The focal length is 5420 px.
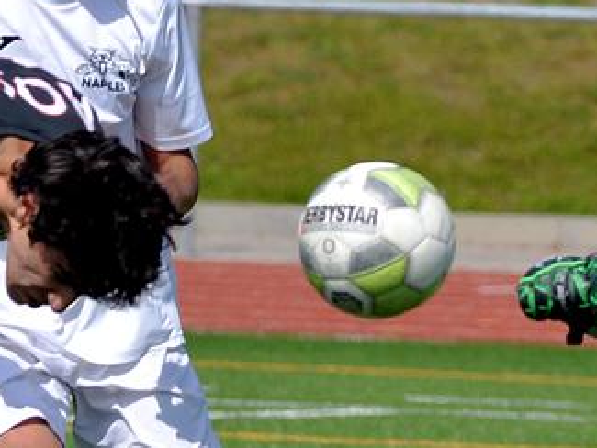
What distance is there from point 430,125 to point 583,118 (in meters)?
1.21

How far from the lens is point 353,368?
87.7 feet

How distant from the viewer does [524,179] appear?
4145 centimetres

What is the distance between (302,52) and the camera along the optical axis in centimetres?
4497

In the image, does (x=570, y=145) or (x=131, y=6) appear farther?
(x=570, y=145)

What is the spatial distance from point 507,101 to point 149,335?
32.9 meters

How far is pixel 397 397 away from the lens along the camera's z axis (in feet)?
79.5

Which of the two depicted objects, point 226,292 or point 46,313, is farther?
point 226,292

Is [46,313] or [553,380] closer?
[46,313]

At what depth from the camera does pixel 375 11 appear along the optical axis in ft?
106

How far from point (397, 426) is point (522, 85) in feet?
71.6

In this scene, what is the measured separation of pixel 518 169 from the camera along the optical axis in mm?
41643

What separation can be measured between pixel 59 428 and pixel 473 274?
2263 centimetres

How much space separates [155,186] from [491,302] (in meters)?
22.2

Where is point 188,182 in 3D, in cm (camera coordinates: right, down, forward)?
(-23, -8, 1112)

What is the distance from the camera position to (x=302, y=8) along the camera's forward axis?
108 ft

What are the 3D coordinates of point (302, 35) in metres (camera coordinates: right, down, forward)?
(0.03, -1.58, 45.44)

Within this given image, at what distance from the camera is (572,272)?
885 centimetres

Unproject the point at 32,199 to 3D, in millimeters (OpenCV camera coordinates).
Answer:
(-436, -41, 8892)

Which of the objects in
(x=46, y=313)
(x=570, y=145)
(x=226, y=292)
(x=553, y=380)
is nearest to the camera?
(x=46, y=313)

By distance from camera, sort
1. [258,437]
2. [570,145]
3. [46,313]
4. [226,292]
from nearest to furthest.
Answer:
[46,313]
[258,437]
[226,292]
[570,145]

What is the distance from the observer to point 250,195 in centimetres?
4055

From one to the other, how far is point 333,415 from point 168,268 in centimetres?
1183
